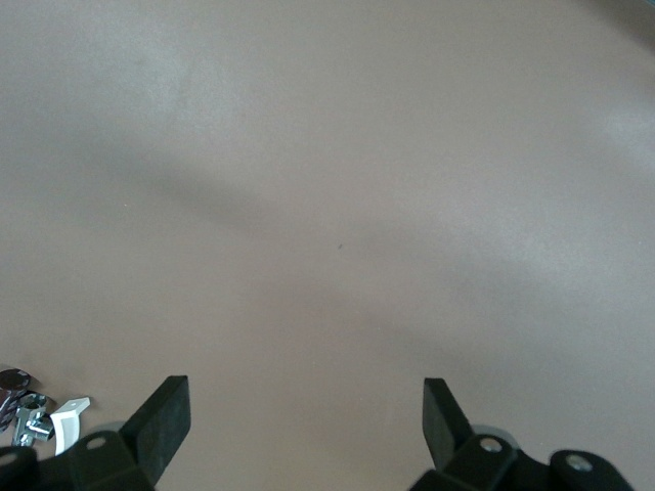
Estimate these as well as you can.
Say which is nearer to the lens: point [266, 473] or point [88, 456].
point [88, 456]
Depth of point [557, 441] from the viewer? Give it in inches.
16.6 inches
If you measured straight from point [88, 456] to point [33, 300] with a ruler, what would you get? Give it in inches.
14.6 inches
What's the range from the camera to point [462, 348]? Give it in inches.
15.7 inches
